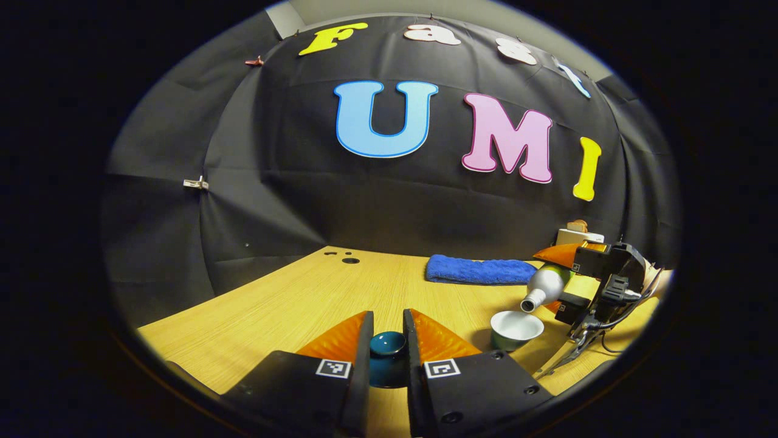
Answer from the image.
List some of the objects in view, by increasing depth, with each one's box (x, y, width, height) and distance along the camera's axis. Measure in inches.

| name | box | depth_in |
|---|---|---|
| teal cup | [491, 311, 53, 41] | 8.0 |
| pink letter M | [462, 93, 91, 91] | 19.3 |
| blue towel | [425, 254, 112, 31] | 19.8 |
| blue letter U | [334, 81, 104, 77] | 21.3 |

